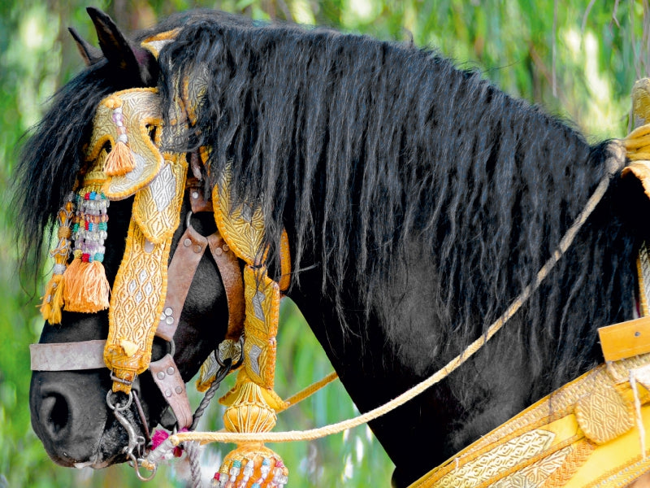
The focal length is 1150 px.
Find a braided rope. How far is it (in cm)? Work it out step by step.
Location: (442, 372)
Endpoints: (175, 444), (621, 167)
Size in the image = √((621 - 175)² + (444 - 167)²) = 525 px
Actual size ≈ 74.3 cm
Distance = focal length · actual size / size in the image = 1150 · 74.3 / 525 = 162.8 cm
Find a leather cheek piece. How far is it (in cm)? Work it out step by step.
Location: (172, 389)
Endpoints: (160, 359), (188, 426)
Size in the image = √((188 - 160)² + (426 - 359)²) = 73 px
Actual size ≈ 11.0 cm
Distance = focal length · actual size / size in the image = 1150 · 11.0 / 73 = 173.3 cm
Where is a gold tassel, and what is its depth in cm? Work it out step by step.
Location: (85, 286)
Endpoints: (77, 251), (91, 312)
Size in the image = √((91 - 77)² + (312 - 251)²) = 63 px
Actual size ≈ 9.0 cm
Distance = focal length · actual size / size in the image = 1150 · 9.0 / 63 = 164.3 cm
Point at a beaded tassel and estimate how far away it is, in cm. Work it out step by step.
Location: (60, 264)
Endpoints: (50, 323), (71, 193)
Size in the image = √((71 - 50)² + (323 - 193)²) = 132 px
Actual size ≈ 19.6 cm
Distance = focal length · actual size / size in the image = 1150 · 19.6 / 132 = 170.8 cm
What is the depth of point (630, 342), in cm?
155.9
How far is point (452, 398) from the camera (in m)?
1.642
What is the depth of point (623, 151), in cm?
169.2
